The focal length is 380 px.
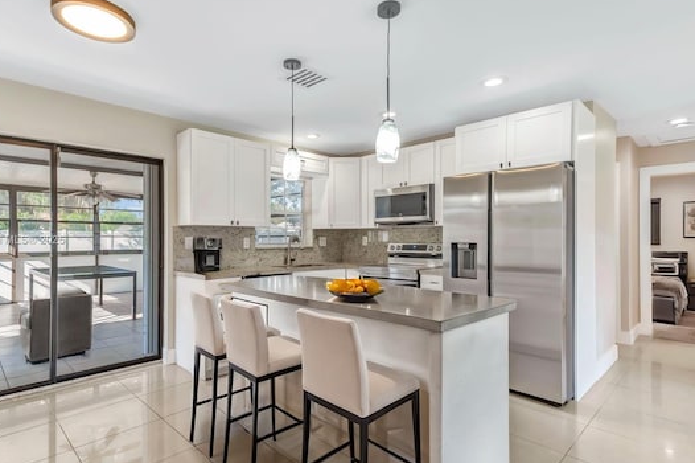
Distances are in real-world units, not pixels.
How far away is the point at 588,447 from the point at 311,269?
9.72ft

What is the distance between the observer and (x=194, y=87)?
3.13m

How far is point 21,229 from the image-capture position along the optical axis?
306 centimetres

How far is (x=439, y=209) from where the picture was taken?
4.43 m

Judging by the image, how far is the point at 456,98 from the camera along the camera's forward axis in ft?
11.5

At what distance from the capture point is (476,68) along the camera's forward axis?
2.90 meters

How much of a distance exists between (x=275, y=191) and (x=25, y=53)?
297 centimetres

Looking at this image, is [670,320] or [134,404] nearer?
[134,404]

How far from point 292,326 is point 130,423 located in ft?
4.52

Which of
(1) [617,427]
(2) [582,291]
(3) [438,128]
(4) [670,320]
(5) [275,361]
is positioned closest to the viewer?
(5) [275,361]

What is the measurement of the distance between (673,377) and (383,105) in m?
3.68

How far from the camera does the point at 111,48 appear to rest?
8.04ft

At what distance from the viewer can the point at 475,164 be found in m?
3.74

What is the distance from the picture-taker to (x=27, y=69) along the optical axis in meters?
2.68

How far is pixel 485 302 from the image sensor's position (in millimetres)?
2081

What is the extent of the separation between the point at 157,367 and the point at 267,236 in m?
2.01

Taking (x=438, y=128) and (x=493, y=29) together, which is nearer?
(x=493, y=29)

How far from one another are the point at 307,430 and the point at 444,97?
291 cm

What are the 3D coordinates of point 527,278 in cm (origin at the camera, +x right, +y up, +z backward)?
(148, -39, -328)

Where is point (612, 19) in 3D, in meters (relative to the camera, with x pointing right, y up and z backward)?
(1.49, 1.20, -2.32)

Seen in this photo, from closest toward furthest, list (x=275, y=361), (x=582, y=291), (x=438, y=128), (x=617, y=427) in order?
1. (x=275, y=361)
2. (x=617, y=427)
3. (x=582, y=291)
4. (x=438, y=128)

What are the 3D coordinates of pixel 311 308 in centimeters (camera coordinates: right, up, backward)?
(-23, -47, -228)
